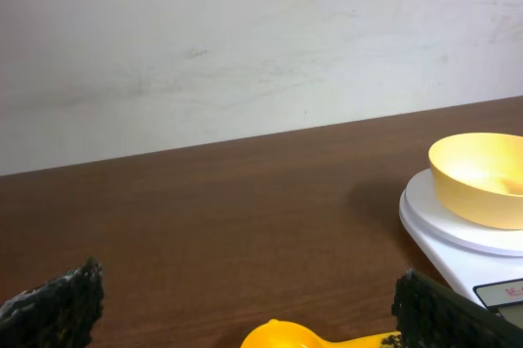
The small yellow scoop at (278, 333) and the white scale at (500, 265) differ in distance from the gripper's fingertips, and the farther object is the white scale.
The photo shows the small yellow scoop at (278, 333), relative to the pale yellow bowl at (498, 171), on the left.
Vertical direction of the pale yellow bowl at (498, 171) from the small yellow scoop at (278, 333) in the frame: up
